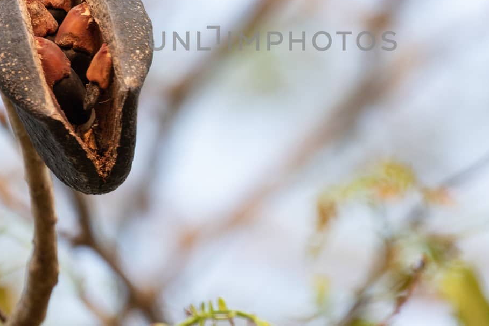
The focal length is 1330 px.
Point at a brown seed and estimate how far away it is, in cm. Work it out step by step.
Pixel: (62, 80)
Edge pixels: (39, 36), (82, 123)
Size in pixels = √((82 − 39)² + (123 − 36)²) = 97 px
Physical size ≈ 3.6 cm
Depth = focal length × physical size ÷ size in pixels = 1330 × 3.6 ÷ 97 = 49.4 cm
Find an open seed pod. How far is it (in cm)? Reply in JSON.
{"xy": [45, 65], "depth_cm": 48.7}
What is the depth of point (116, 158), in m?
0.48
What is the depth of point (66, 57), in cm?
49.5
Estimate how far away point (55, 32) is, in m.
0.51
